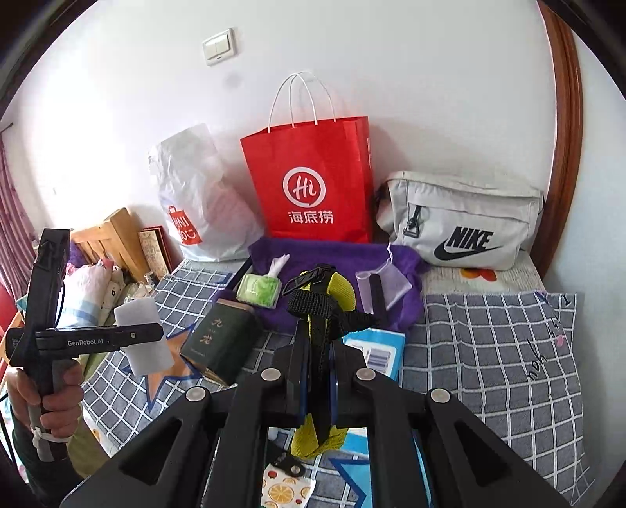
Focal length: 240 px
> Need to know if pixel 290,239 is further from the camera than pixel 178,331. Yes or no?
yes
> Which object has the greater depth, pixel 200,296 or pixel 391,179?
pixel 200,296
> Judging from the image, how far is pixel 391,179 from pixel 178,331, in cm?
51.1 cm
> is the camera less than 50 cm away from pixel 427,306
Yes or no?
yes
